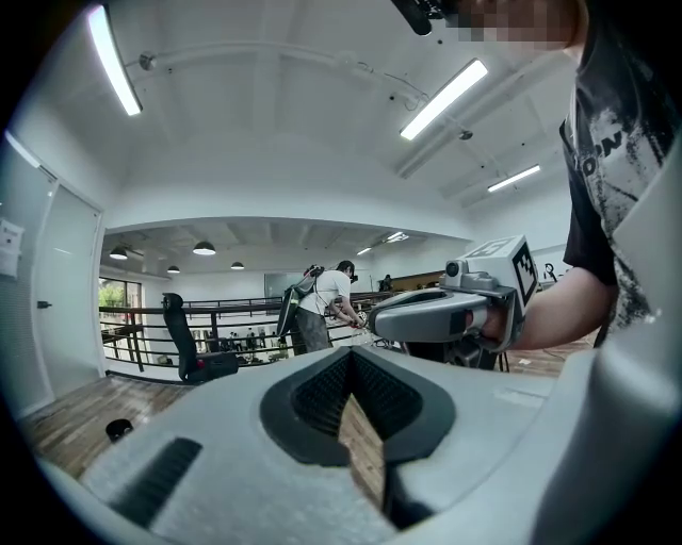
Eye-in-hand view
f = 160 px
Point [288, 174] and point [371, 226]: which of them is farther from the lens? Point [371, 226].
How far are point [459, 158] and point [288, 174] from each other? 334 cm.
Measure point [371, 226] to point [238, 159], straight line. 233 cm.
